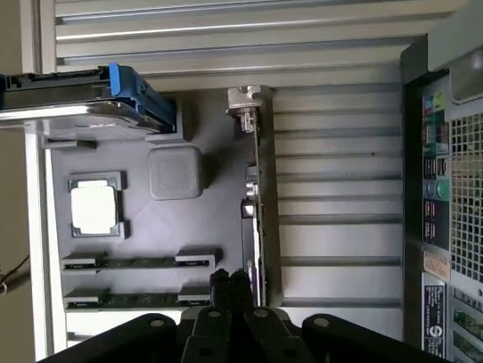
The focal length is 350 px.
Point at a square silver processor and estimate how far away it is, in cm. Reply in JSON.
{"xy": [94, 193], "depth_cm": 32.4}
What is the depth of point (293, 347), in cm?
8.7
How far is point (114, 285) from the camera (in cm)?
34.0
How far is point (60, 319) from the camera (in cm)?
35.8
